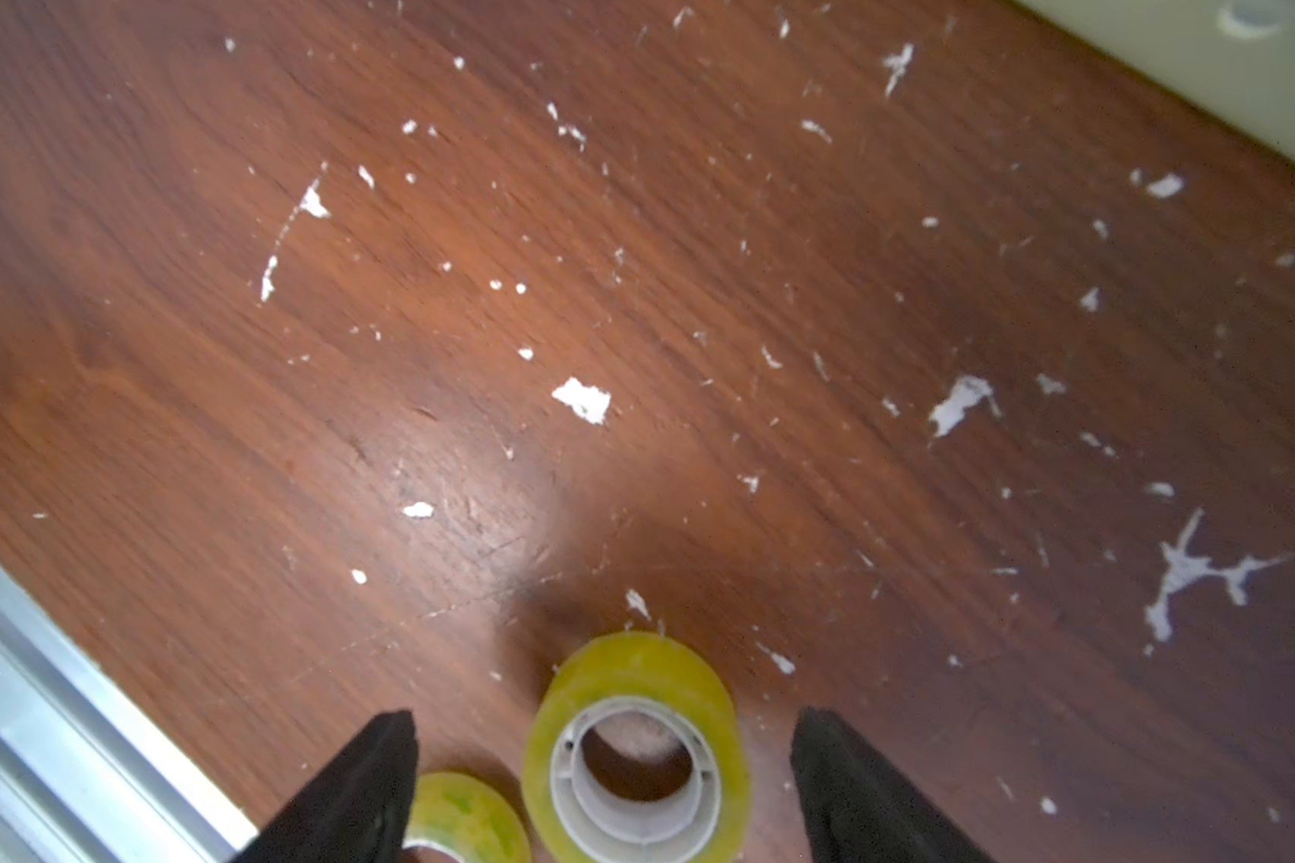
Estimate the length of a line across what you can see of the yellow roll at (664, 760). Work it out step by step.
True size ≈ 4.9 cm
Edge pixels: (523, 795), (741, 742)
Apparent size = √((741 - 523)² + (795 - 742)²) = 224 px
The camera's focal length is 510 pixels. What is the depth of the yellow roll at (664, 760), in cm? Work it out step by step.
Distance = focal length × true size / apparent size = 510 × 4.9 / 224 = 11.2 cm
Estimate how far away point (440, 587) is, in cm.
13.1
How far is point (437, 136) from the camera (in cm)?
12.8
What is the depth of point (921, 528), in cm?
11.7
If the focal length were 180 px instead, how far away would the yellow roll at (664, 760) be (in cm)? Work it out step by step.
Distance = focal length × true size / apparent size = 180 × 4.9 / 224 = 3.9 cm
